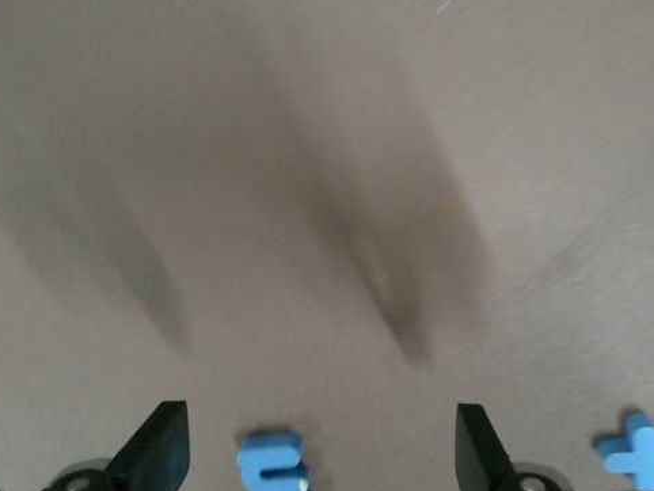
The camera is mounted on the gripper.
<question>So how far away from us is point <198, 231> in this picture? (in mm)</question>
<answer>The camera is 177 mm from point <198, 231>.</answer>
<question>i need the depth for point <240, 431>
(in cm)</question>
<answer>Approximately 20 cm.</answer>
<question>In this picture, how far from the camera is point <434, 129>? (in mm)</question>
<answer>It's 156 mm away.</answer>
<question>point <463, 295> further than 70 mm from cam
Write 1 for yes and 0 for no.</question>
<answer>1</answer>
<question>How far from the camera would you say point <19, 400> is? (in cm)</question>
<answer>It's roughly 21 cm from the lens.</answer>
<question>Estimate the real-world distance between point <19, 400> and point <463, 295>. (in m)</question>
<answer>0.17 m or so.</answer>
